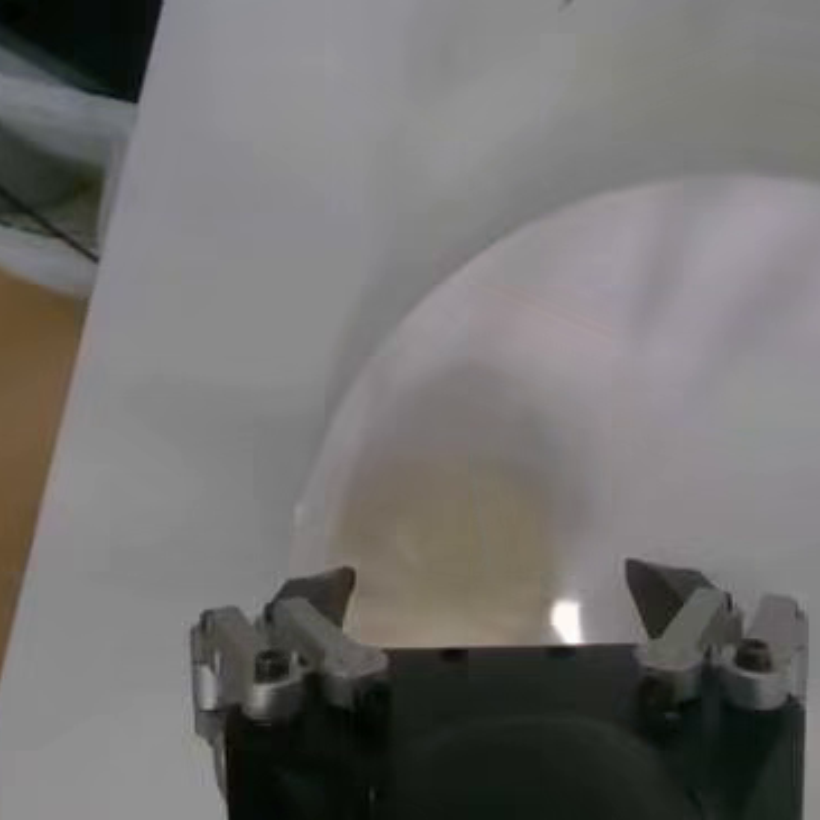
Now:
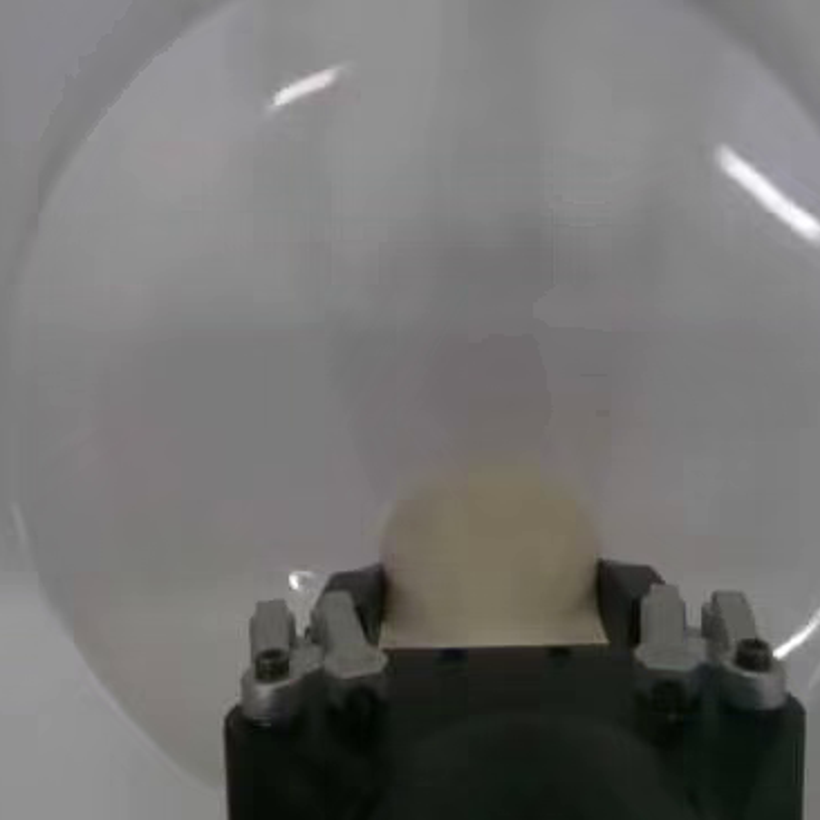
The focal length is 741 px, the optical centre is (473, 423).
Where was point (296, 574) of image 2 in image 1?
hidden
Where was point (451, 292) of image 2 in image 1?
[709, 509]
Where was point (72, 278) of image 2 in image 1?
[377, 422]
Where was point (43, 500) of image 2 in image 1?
hidden
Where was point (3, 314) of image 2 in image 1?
[300, 424]
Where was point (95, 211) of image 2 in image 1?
[412, 367]
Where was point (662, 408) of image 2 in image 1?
out of view
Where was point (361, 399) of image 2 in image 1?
[598, 587]
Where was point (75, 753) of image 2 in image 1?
out of view
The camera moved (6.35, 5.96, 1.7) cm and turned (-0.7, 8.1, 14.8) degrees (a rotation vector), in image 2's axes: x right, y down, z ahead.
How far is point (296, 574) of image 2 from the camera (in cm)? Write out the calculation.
In image 1: hidden, so can't triangulate
Depth by eye ≈ 26.8 cm
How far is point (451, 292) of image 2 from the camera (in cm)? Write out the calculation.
In image 1: (709, 509)
Lens distortion: small
Without the rotation = (709, 509) rotated by (0.7, -8.1, -14.8) degrees = (611, 449)
Disparity in x = 611 − 451 = 160 px
Pixels from centre = 611 − 473 = 138 px
Depth = (focal length × move right − pixels from centre × move ahead) / disparity = (741 × 6.35 − 138 × 1.7) / 160 = (4705.35 − 234.6) / 160 = 4470.75 / 160 = 27.9 cm
